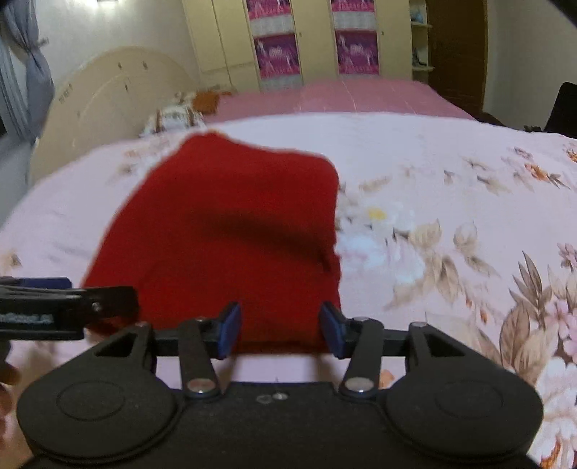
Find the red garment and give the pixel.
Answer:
(231,231)

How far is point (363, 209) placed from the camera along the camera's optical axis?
283 mm

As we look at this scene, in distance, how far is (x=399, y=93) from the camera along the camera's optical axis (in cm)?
137.6

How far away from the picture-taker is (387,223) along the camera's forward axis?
10.19 inches

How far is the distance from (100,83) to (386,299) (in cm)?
167.4

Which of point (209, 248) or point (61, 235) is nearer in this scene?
point (209, 248)

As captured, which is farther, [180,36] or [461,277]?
[180,36]

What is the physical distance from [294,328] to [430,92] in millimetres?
1951

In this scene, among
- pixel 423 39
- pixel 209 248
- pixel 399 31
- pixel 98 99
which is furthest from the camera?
pixel 423 39

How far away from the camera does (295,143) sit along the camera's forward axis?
434 mm

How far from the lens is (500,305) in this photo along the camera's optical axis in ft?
0.53

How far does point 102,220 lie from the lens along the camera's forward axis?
1.201 feet

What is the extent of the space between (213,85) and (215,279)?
8.934 feet

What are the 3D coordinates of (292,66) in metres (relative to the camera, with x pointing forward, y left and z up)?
(2.113, -0.083, 1.699)

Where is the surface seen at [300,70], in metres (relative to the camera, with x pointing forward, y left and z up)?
(2.129, -0.162, 1.671)

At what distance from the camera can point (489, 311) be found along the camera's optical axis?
0.16m

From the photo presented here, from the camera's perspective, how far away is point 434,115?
1086 millimetres

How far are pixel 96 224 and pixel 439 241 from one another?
48.1cm
